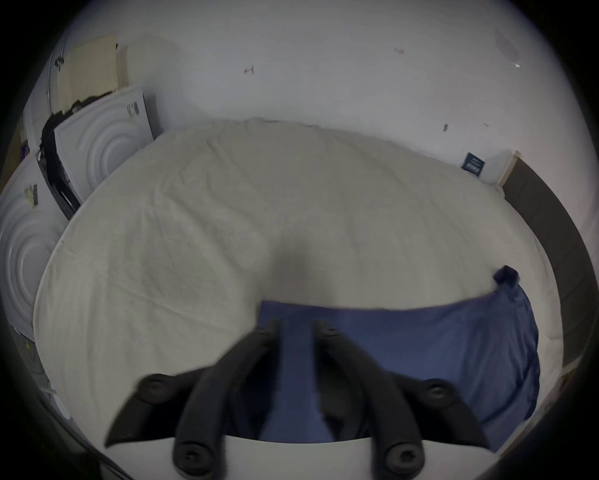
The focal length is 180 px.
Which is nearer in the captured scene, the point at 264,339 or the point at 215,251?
the point at 264,339

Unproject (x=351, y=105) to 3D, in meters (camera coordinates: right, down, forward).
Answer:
(0.228, -0.603, 0.621)

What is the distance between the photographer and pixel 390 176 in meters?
0.408

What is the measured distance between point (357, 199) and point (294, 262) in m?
0.188

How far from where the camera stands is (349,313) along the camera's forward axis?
0.186 metres

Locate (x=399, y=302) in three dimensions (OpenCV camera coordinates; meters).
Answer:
(0.128, 0.079, 0.198)

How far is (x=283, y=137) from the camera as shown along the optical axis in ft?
1.688

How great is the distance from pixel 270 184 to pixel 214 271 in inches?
7.83

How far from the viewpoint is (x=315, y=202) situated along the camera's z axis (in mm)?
302

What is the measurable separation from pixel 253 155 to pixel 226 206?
0.205 meters

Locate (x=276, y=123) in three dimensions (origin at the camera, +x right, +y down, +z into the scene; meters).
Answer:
(-0.097, -0.483, 0.626)

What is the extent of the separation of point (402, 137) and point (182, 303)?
1005 millimetres

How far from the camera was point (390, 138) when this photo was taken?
0.699 metres

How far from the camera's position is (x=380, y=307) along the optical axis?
0.633 ft

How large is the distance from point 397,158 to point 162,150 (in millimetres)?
818

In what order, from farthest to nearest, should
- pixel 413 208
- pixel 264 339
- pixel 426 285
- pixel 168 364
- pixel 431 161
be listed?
pixel 431 161, pixel 413 208, pixel 426 285, pixel 168 364, pixel 264 339

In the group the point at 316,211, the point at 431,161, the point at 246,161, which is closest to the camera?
the point at 316,211

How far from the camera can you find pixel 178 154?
1.357 ft

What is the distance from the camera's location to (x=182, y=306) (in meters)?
0.171

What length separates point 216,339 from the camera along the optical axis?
156mm

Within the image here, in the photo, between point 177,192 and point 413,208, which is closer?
point 177,192

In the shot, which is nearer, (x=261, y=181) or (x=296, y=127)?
(x=261, y=181)

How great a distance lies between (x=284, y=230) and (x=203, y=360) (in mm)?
197
